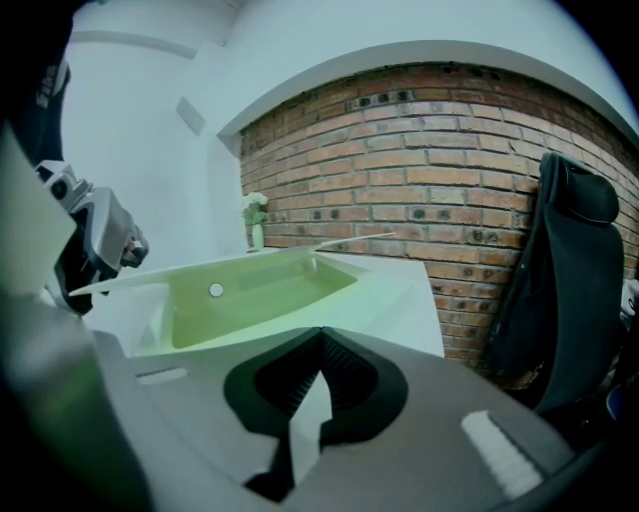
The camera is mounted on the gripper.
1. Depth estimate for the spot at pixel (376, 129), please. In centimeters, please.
39.7 cm.
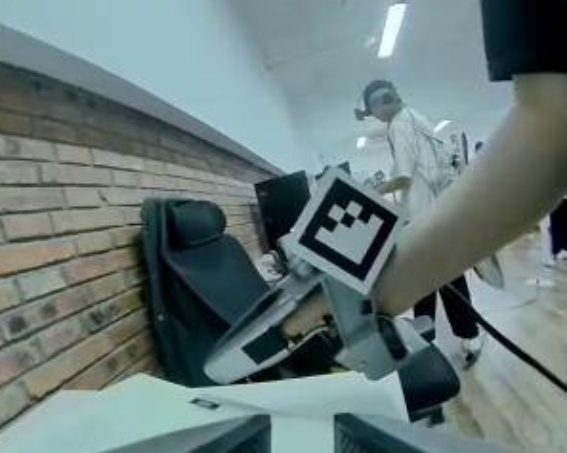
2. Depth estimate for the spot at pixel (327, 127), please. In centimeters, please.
449.1 cm.
